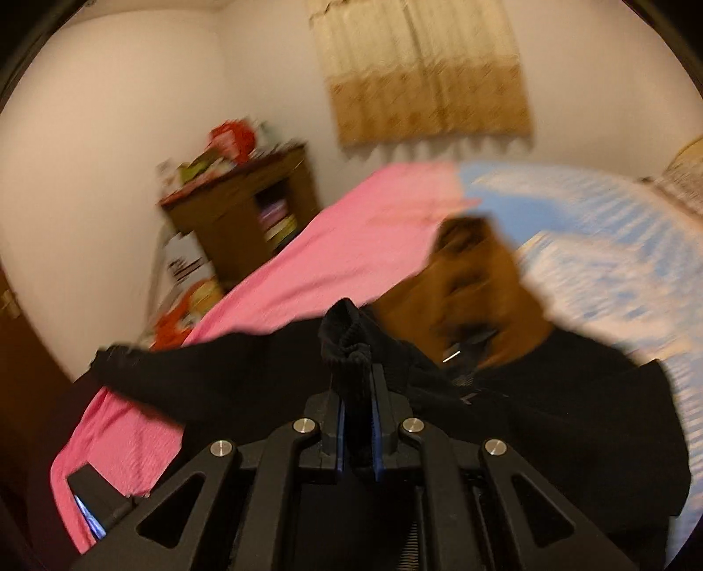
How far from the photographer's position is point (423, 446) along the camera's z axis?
66 millimetres

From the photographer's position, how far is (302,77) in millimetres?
1493

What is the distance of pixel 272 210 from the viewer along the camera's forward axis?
169.1cm

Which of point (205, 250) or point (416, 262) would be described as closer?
point (416, 262)

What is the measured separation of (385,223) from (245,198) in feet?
3.908

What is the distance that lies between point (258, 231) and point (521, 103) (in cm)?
186.7

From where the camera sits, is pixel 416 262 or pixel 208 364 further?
pixel 416 262

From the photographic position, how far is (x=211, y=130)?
1568 millimetres

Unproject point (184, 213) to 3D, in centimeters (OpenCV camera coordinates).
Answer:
(-100.4, -53.0, 131.0)

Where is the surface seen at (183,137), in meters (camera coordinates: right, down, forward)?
(-1.228, -1.195, 1.390)

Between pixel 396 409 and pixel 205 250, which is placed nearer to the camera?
pixel 396 409

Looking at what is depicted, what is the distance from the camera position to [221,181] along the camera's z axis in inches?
48.11

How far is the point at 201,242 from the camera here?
1.411 m

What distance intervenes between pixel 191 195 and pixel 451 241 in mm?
1426

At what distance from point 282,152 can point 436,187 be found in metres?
1.376

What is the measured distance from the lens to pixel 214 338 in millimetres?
264

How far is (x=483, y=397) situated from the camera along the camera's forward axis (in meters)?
0.188
